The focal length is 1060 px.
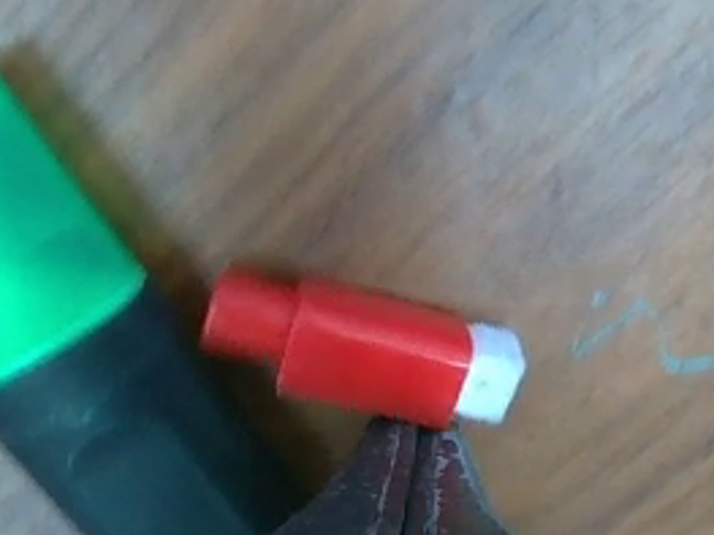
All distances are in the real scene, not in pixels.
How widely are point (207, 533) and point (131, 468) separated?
0.044ft

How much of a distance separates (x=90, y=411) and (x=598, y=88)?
7.6 cm

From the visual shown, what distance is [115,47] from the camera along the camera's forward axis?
0.134 meters

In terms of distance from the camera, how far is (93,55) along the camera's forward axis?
134mm

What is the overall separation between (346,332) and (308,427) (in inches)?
0.86

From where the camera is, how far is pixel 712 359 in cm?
15.1

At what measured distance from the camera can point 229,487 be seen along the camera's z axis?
0.138m

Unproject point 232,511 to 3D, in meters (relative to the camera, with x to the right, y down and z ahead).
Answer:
(-0.016, 0.031, 0.139)

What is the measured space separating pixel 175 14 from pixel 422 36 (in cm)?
3.1

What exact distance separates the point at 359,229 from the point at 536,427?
0.040m

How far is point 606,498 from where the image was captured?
0.517ft

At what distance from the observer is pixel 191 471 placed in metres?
0.136

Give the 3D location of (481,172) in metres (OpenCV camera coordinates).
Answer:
(0.017, -0.013, 0.141)

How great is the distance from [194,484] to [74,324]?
2.6cm

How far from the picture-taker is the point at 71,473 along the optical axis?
13.5cm

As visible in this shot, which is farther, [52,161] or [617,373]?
[617,373]

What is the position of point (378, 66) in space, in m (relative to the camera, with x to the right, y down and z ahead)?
(0.003, -0.026, 0.136)

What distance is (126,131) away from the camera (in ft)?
0.451

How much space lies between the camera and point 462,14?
134 mm
